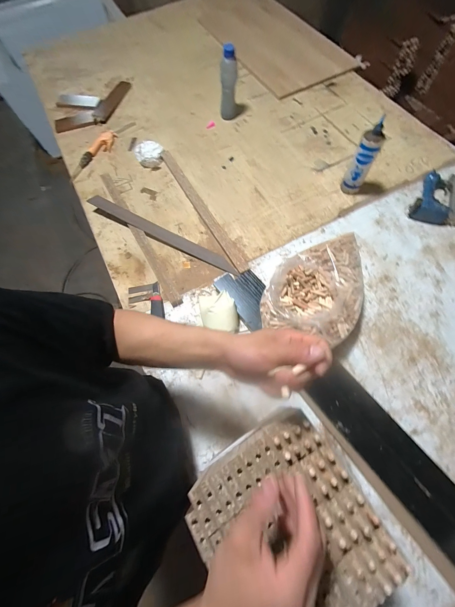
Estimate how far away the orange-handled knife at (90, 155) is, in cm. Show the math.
Opposite edges: (116, 133), (71, 178)
Physical span parallel to the image plane ≈ 22.9 cm
Apparent span = √((116 − 71)² + (178 − 133)²) = 64 px
Focal length ≈ 260 px
Distance = focal length × physical span ÷ apparent span = 260 × 22.9 ÷ 64 = 93.0 cm
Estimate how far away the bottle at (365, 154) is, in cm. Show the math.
Opposite edges: (384, 114), (347, 193)
Physical span parallel to the image plane ≈ 25.1 cm
Apparent span = √((384 − 347)² + (193 − 114)²) = 87 px
Distance = focal length × physical span ÷ apparent span = 260 × 25.1 ÷ 87 = 75.0 cm
